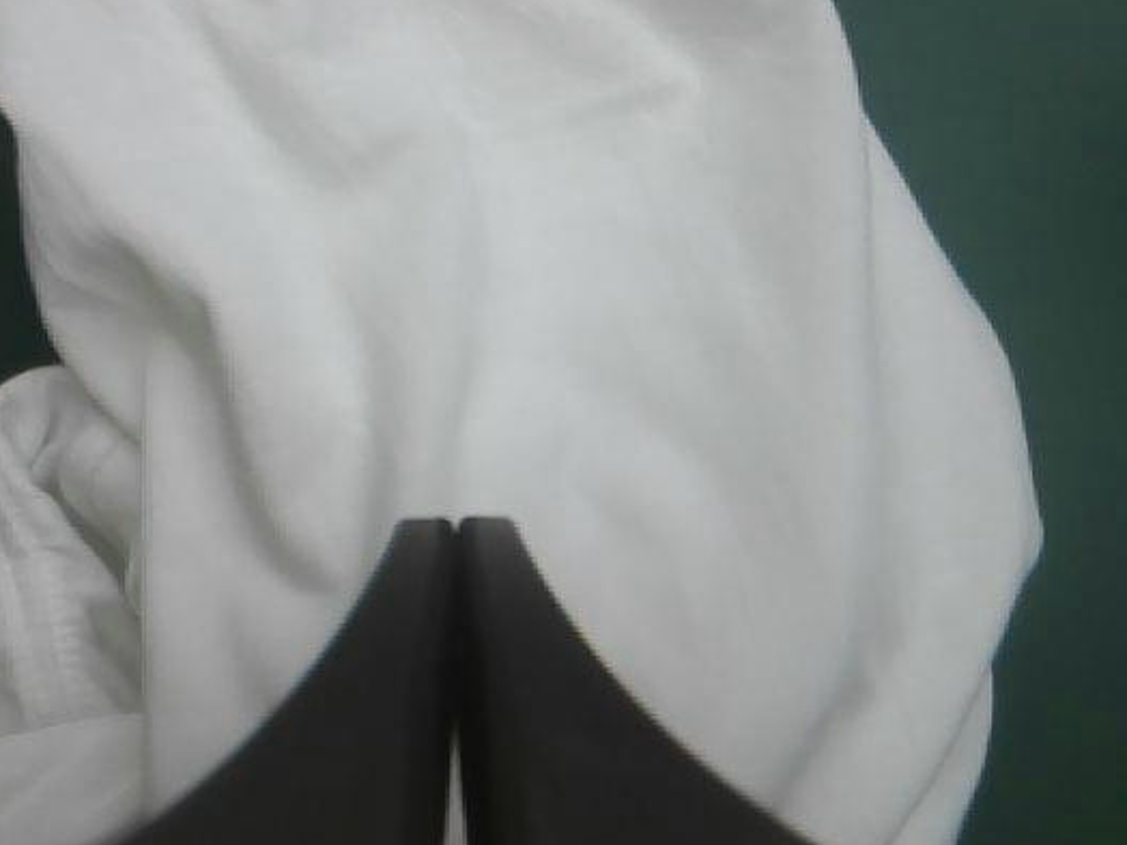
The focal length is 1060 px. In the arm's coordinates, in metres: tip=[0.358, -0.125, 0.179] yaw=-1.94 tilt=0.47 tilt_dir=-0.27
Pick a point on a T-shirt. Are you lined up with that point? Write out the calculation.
T-shirt: pixel (482, 218)
Where the gripper would land: (487, 520)
Error right in the image ≈ 0.001 m
Error up in the image ≈ 0.057 m
Image right, in the arm's axes = (cos(yaw), sin(yaw)) = (cos(-1.94), sin(-1.94)) = (-0.361, -0.933)
Image up, in the arm's axes = (-sin(yaw), cos(yaw)) = (0.933, -0.361)
Move = error right × image right + error up × image up = 0.001 × (-0.361, -0.933) + 0.057 × (0.933, -0.361) = (0.053, -0.022) m
Goal = tip + move = (0.358, -0.125) + (0.053, -0.022) = (0.411, -0.147) m
Length of the move = √(0.053² + (-0.022)²) = 0.057 m
Lined up (within 0.02 m)? 0.057 ≥ 0.02, so no
